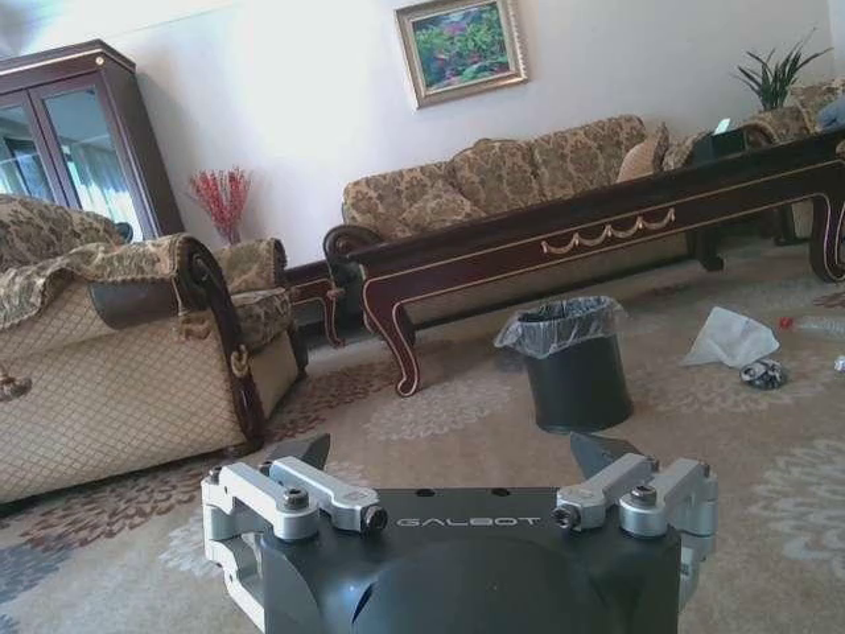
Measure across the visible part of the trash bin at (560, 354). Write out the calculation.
Physical size ≈ 31.9 cm
Edges: (555, 301), (569, 431)
Apparent size = sqrt((569 - 555)^2 + (431 - 301)^2) = 131 px
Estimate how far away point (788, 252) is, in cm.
243.5
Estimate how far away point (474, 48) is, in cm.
356.2
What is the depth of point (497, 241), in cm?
169.2
